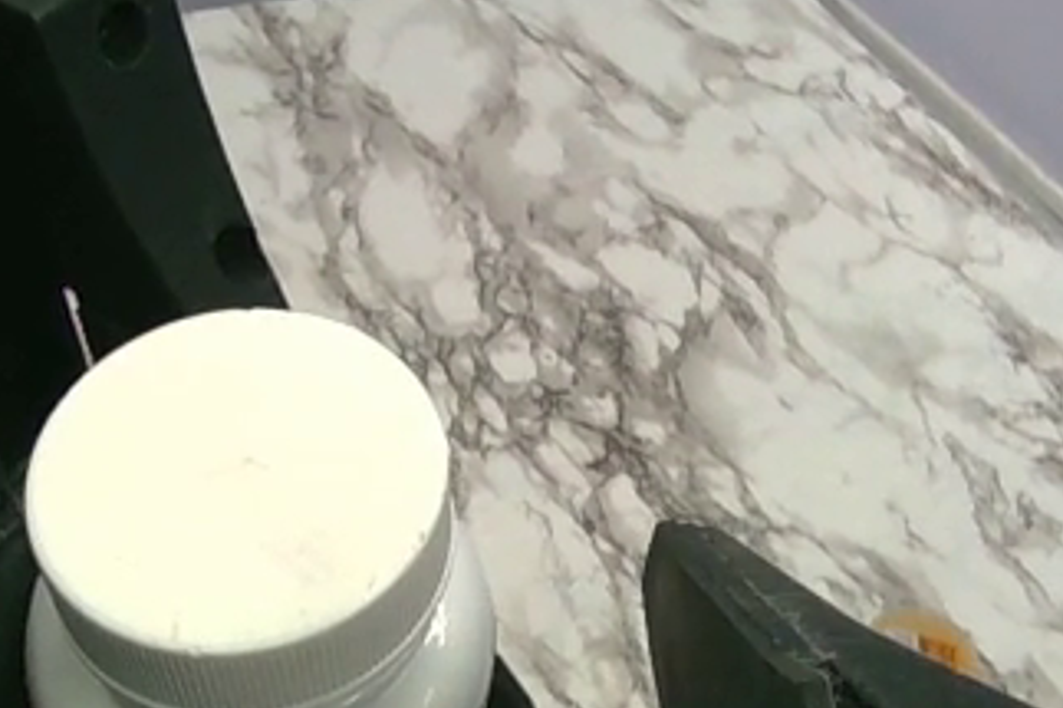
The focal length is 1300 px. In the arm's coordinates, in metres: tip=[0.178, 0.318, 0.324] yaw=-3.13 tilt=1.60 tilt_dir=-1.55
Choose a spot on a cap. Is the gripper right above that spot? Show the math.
Cap: pixel (241, 482)
Where the gripper would land: (345, 550)
Offset right in the picture: about -0.013 m
Offset up in the picture: about -0.014 m, after correcting for the viewing angle (in raw pixels, the point is above the landing spot)
Picture right, in the arm's axes = (cos(yaw), sin(yaw)) = (cos(-3.13), sin(-3.13)) = (-1.000, -0.012)
Picture up, in the arm's axes = (-sin(yaw), cos(yaw)) = (0.012, -1.000)
Move = offset right * picture right + offset up * picture up = -0.013 * (-1.000, -0.012) + (-0.014) * (0.012, -1.000) = (0.013, 0.014) m
New position = tip + move = (0.178, 0.318) + (0.013, 0.014) = (0.191, 0.332) m
Distance to move = sqrt(0.013^2 + 0.014^2) = 0.019 m
Lined up (within 0.02 m)? 0.019 < 0.02, so yes
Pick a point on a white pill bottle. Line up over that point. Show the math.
White pill bottle: pixel (261, 614)
Where the gripper would land: (345, 550)
Offset right in the picture: about -0.010 m
Offset up in the picture: about -0.027 m
Picture right, in the arm's axes = (cos(yaw), sin(yaw)) = (cos(-3.13), sin(-3.13)) = (-1.000, -0.012)
Picture up, in the arm's axes = (-sin(yaw), cos(yaw)) = (0.012, -1.000)
Move = offset right * picture right + offset up * picture up = -0.010 * (-1.000, -0.012) + (-0.027) * (0.012, -1.000) = (0.010, 0.027) m
New position = tip + move = (0.178, 0.318) + (0.010, 0.027) = (0.188, 0.345) m
Distance to move = sqrt(0.010^2 + 0.027^2) = 0.029 m
Already lined up (within 0.02 m)? 0.029 >= 0.02, so no
